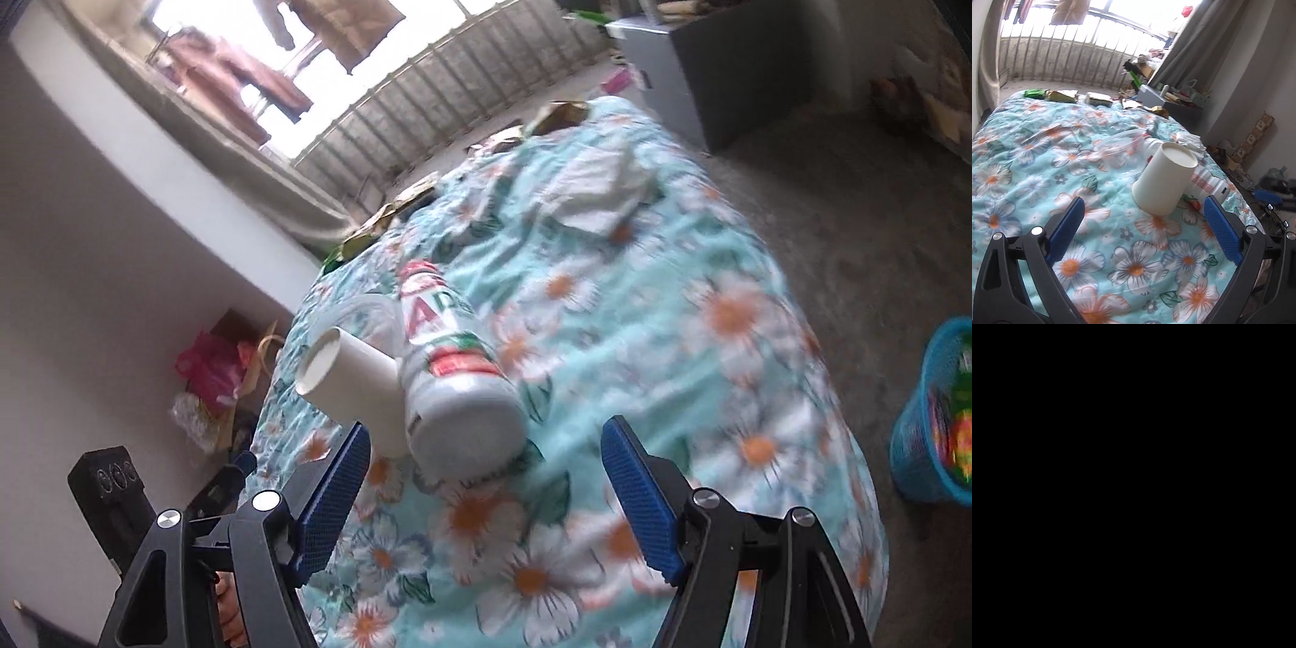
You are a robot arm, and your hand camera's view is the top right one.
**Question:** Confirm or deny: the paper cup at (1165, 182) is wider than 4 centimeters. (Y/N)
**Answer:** Y

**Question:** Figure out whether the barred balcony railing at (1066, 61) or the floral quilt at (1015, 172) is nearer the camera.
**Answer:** The nearer one is the floral quilt.

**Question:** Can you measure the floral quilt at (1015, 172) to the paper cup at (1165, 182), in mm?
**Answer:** Approximately 207 millimeters.

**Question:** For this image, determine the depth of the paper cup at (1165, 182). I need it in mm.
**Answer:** 195 millimeters from the camera.

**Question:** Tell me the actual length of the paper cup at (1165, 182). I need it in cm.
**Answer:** close to 10.4 centimeters

